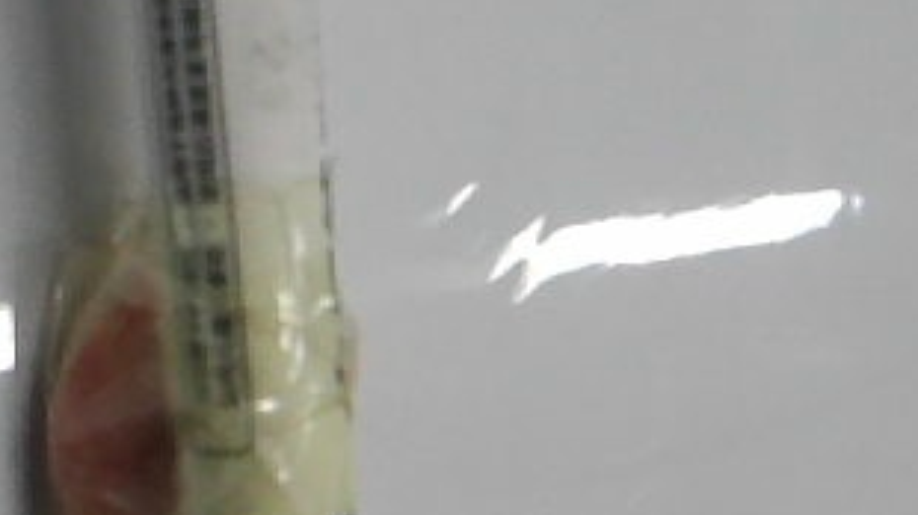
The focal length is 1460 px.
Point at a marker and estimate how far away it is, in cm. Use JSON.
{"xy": [229, 7], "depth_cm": 12.1}
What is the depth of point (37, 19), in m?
0.136
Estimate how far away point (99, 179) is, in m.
0.140
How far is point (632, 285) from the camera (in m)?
0.173
